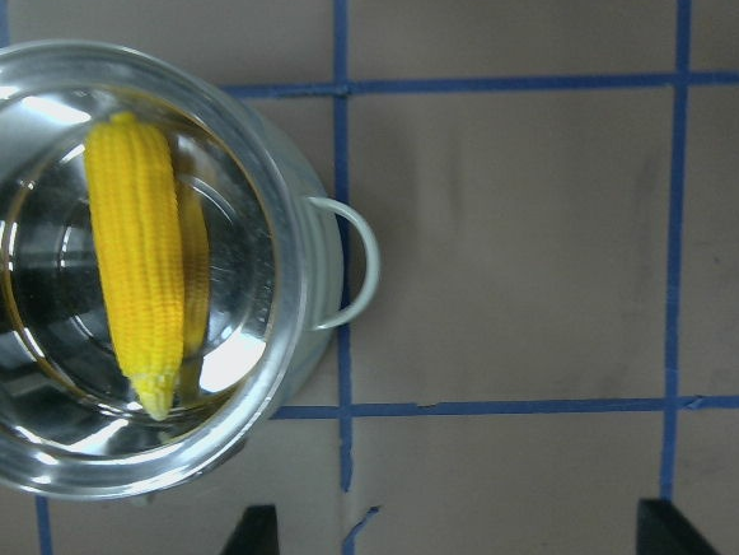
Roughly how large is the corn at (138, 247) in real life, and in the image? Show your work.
Actual span: about 18.7 cm
Edge pixels: (122, 114), (159, 418)
Span in pixels = sqrt((159 - 122)^2 + (418 - 114)^2) = 306 px
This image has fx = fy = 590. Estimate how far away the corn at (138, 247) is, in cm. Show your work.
Depth = focal length * actual span / span in pixels = 590 * 18.7 / 306 = 36.1 cm
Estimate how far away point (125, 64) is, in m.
0.297
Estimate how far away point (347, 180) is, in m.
0.428
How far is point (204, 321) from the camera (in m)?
0.398
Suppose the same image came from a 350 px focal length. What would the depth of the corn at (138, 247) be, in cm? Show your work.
Depth = focal length * actual span / span in pixels = 350 * 18.7 / 306 = 21.4 cm
